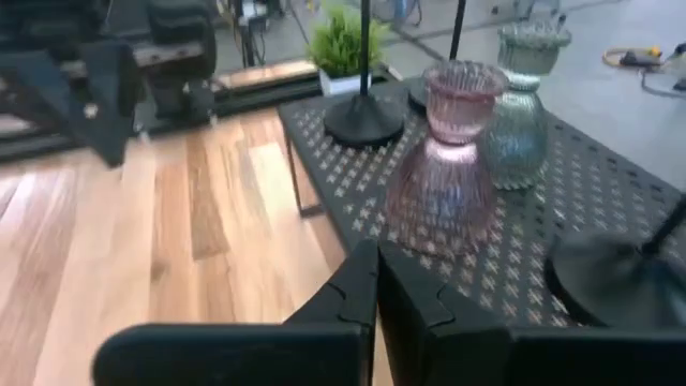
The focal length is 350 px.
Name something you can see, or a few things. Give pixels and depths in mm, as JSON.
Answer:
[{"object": "greenish holder", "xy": [519, 113], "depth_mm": 218}, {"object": "pink holder", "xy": [442, 161], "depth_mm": 184}]

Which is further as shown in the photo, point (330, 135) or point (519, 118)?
point (330, 135)

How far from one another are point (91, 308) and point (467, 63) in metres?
0.381

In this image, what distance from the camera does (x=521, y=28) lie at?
204 millimetres

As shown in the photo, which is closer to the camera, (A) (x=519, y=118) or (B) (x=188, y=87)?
(A) (x=519, y=118)

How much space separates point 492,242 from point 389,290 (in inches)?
5.54

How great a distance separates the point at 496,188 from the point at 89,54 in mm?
274

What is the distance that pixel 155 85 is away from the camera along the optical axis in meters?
0.513

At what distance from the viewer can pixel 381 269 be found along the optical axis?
8.5cm

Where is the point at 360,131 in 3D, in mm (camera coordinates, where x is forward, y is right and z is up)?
(269, 13, 48)

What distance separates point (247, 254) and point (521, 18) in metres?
3.727

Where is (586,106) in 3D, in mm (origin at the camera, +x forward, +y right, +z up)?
(2141, 1509, 542)

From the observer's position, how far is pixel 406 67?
2608 mm

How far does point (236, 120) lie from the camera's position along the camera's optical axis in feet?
1.860

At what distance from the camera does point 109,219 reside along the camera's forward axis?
0.413 metres

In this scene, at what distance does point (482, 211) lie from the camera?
201 mm

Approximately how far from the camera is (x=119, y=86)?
227 millimetres

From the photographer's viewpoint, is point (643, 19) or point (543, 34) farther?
point (643, 19)
